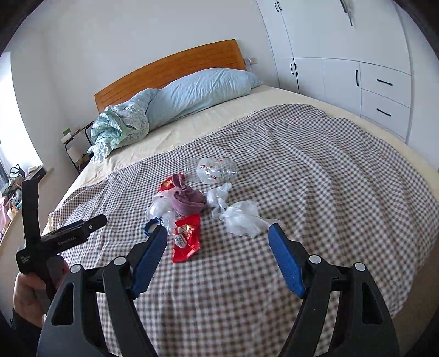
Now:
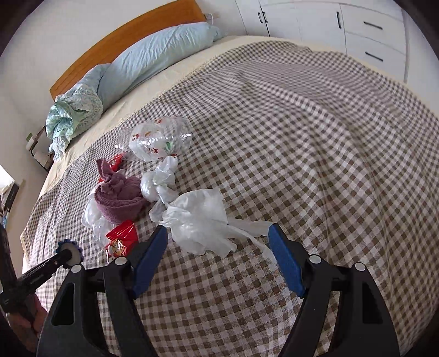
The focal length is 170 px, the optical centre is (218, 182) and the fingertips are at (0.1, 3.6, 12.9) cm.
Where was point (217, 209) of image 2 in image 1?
[255, 211]
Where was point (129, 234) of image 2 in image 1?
[195, 222]
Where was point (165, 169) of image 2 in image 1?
[224, 189]
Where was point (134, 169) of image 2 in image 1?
[193, 186]
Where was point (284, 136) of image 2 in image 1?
[292, 181]
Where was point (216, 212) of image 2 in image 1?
[254, 212]
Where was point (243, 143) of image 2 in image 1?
[268, 182]
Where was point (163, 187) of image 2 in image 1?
[222, 199]
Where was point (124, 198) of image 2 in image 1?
[194, 201]
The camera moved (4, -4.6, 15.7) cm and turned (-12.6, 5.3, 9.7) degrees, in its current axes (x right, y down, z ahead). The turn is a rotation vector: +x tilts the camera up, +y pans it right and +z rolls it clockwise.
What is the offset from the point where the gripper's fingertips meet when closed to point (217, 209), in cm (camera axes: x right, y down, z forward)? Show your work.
In image 1: (255, 211)
Lens distortion: small
Without the rotation = (255, 211) rotated by (12.6, -5.3, -9.7) degrees = (240, 168)
Shift in y = 168 - 209 = -41 px
Pixels from centre = 168 - 182 = -14 px
Depth = (focal length · move down - pixels from centre · move ahead) / shift = (170 · (-4.6) - (-14) · 15.7) / (-41) = (-782 - (-219.8)) / (-41) = -562.2 / (-41) = 13.7 cm
Right of the camera = (x - centre x) · depth / focal length = (217 - 218) · 13.7 / 170 = -0.1 cm
Down from the camera = (y - centre y) · depth / focal length = (209 - 182) · 13.7 / 170 = 2.2 cm
From the fingertips = (right, down, depth) - fingertips = (-0.1, 2.2, 13.7) - (0.1, 3.6, 12.9) = (-0.2, -1.4, 0.8) cm
Would closing now pinch that exact spot? maybe
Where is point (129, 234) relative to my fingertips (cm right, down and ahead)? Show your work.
In image 1: (195, 222)
Lens distortion: too large to triangulate
Depth ≈ 17.5 cm
Right of the camera ≈ -10.6 cm
Down from the camera ≈ 6.2 cm
From the fingertips = (right, down, depth) - fingertips = (-10.6, 6.2, 17.5) - (0.1, 3.6, 12.9) = (-10.7, 2.6, 4.6) cm
Would closing now pinch that exact spot? no
